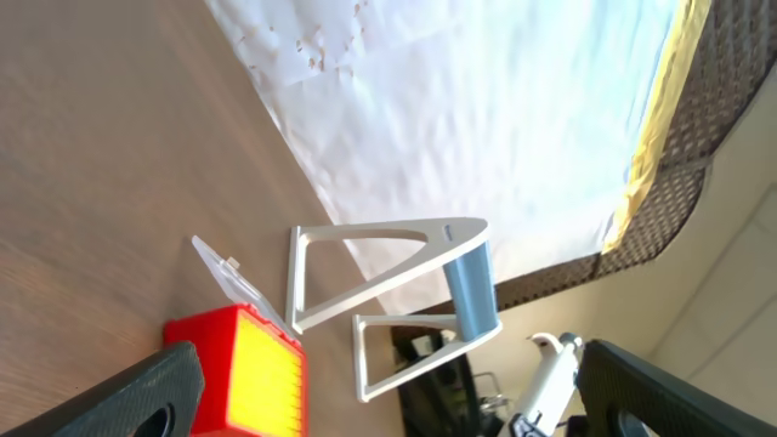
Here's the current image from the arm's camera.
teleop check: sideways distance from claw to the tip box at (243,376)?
0.101 m left

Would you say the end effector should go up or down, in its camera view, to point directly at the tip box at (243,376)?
down

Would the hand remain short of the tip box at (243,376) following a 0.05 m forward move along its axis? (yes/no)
yes

